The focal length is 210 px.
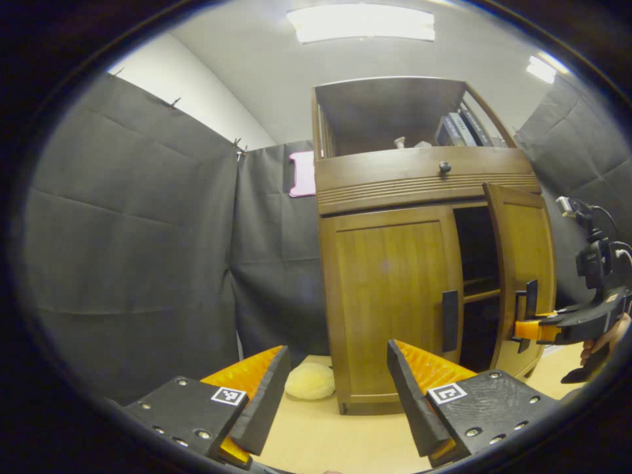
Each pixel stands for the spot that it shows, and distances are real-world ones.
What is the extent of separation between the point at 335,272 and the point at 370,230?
0.289 feet

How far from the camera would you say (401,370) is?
0.084m

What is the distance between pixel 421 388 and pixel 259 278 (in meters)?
0.714

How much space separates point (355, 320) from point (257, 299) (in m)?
0.521

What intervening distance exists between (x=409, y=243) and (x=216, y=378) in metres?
0.293

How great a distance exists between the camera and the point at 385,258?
0.292 m

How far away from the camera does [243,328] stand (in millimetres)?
704

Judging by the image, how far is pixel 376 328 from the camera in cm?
27.7

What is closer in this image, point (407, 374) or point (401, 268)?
point (407, 374)

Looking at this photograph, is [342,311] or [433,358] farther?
[342,311]

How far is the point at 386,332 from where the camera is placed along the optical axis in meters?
0.272

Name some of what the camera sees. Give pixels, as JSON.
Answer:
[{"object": "cabinet", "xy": [422, 174]}]

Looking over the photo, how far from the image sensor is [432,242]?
279 millimetres

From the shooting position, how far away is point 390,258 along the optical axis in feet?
0.952

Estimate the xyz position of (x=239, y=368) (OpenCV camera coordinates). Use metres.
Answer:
(-0.043, 0.079, 0.087)

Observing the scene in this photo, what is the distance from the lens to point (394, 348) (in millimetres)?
109

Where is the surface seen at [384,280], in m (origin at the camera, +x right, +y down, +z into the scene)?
(0.099, 0.071, 0.287)
